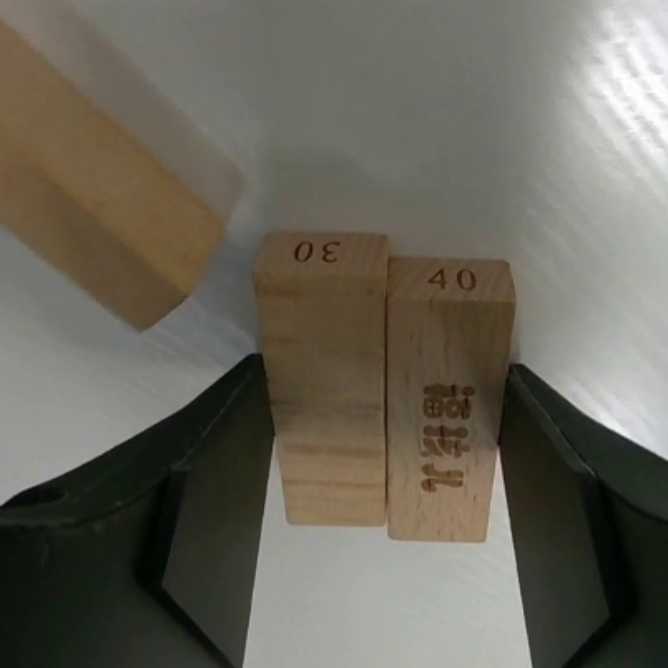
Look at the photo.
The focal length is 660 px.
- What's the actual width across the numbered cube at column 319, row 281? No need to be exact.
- 2 centimeters
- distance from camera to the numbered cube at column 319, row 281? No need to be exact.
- 12 centimeters
